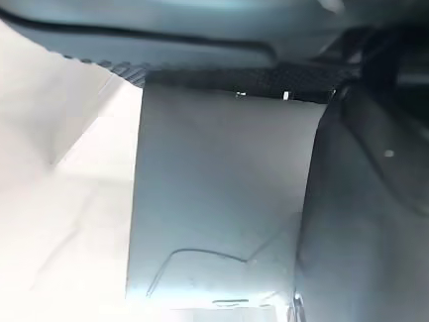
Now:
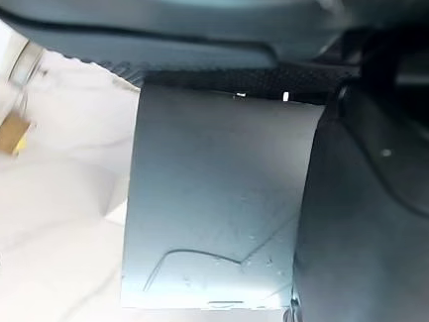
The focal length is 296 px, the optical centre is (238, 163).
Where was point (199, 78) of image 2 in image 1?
on the gripper
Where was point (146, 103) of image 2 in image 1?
on the gripper
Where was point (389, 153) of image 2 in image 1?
on the gripper
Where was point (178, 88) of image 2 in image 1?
on the gripper
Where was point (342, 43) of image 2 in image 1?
on the gripper
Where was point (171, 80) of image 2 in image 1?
on the gripper
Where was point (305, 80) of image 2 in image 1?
on the gripper
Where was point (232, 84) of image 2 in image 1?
on the gripper
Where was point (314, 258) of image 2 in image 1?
on the gripper
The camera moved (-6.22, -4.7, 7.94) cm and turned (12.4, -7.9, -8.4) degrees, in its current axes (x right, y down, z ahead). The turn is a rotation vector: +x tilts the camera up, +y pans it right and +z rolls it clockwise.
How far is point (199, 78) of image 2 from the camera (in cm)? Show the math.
Same point in image 1: it moves with the camera, so can't triangulate
Depth by eye ≈ 7.9 cm
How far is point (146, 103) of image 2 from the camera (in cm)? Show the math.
Same point in image 1: it moves with the camera, so can't triangulate
Depth by eye ≈ 8.2 cm
